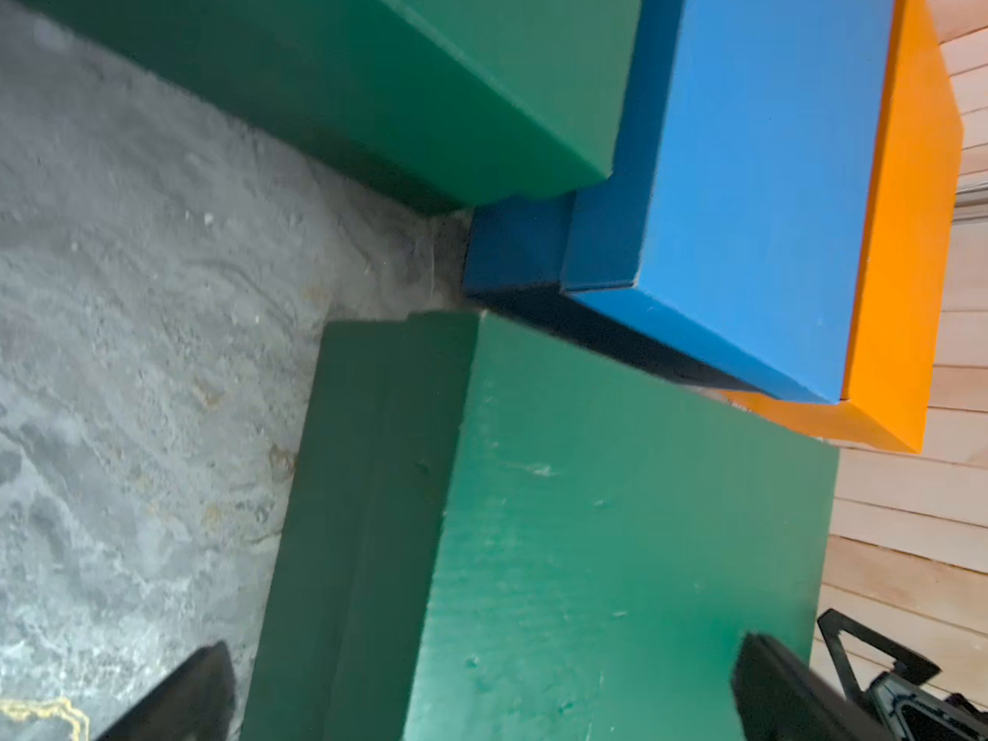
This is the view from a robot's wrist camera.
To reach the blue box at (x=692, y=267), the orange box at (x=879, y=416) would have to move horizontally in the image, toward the left.
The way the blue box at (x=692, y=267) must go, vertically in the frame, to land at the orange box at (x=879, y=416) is down.
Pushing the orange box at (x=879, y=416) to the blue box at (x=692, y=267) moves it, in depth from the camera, closer
